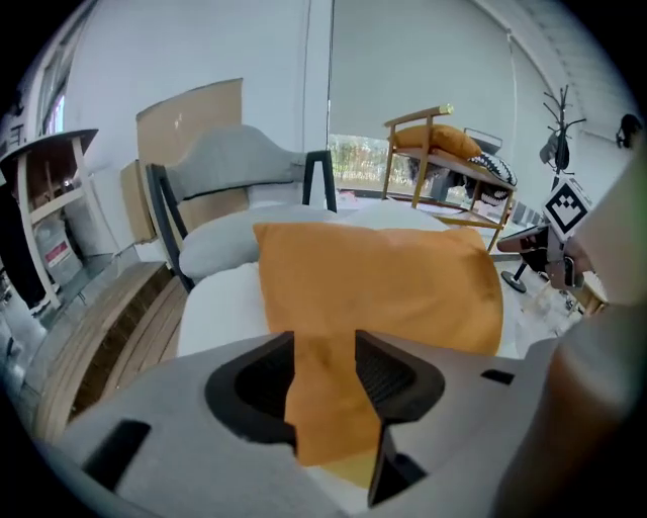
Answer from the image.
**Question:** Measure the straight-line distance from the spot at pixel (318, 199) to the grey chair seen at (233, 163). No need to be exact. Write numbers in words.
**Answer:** Thirty-nine centimetres.

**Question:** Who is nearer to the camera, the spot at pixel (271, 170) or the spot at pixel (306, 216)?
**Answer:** The spot at pixel (306, 216).

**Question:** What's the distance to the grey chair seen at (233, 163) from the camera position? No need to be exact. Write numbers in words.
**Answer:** Forty-seven centimetres.

